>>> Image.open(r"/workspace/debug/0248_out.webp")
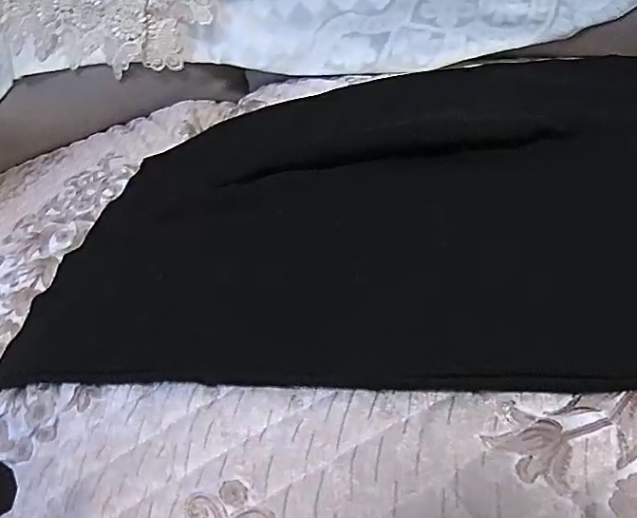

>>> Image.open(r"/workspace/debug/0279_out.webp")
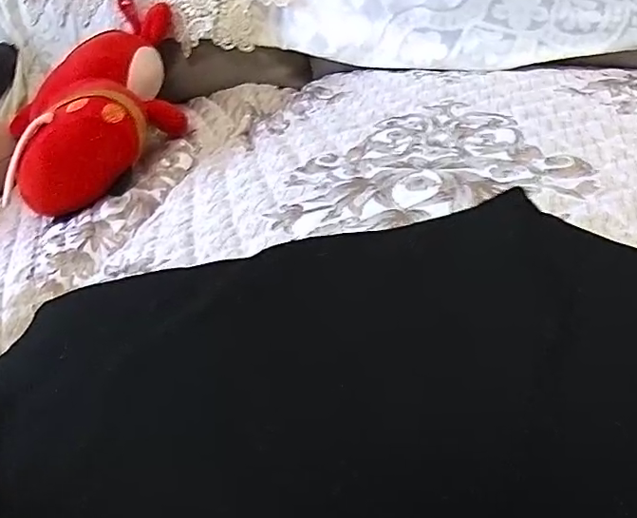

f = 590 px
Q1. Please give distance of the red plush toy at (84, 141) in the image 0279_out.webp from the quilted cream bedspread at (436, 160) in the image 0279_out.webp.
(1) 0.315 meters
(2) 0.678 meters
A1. (1)

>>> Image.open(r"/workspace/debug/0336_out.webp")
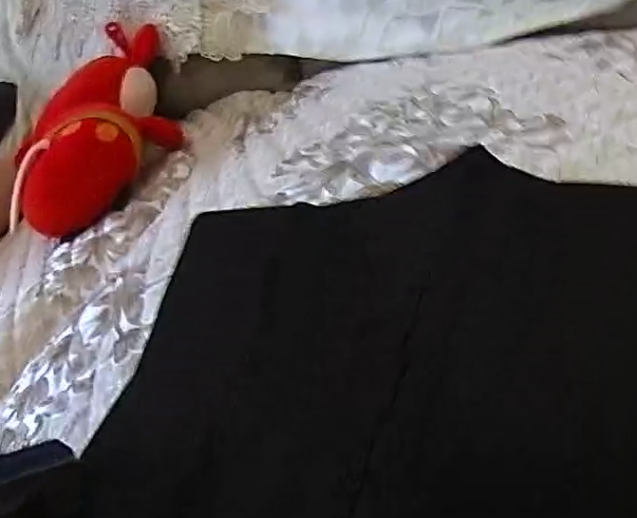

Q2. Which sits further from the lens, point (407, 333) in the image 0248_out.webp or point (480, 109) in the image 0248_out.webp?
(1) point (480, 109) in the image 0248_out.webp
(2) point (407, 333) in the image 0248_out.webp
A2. (1)

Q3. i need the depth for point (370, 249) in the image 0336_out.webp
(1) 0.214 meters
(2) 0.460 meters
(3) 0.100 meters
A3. (1)

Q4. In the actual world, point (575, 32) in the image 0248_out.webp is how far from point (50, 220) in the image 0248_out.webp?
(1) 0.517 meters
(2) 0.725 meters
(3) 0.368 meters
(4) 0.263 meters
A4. (1)

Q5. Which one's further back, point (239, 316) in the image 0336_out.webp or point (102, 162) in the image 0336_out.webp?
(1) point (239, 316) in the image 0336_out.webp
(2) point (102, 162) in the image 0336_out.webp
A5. (2)

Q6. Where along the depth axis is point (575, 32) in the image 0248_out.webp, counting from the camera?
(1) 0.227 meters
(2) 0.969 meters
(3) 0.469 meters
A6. (3)

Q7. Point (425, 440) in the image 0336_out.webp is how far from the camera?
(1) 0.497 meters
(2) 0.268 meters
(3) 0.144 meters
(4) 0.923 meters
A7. (3)

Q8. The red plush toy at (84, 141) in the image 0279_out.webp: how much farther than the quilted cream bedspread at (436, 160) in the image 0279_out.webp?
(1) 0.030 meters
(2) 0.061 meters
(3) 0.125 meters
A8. (3)

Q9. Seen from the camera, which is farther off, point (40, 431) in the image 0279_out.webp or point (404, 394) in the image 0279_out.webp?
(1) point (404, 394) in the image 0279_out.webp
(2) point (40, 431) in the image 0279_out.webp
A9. (2)

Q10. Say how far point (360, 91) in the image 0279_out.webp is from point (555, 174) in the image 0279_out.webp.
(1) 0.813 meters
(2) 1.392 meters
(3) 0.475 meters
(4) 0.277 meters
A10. (4)

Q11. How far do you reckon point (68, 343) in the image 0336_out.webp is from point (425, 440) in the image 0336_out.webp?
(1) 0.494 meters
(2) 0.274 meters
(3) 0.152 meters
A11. (2)

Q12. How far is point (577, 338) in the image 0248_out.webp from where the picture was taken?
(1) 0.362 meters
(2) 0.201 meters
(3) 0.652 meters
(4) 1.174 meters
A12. (2)

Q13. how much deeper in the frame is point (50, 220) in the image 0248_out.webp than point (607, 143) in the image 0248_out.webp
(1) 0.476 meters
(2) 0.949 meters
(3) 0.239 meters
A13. (3)

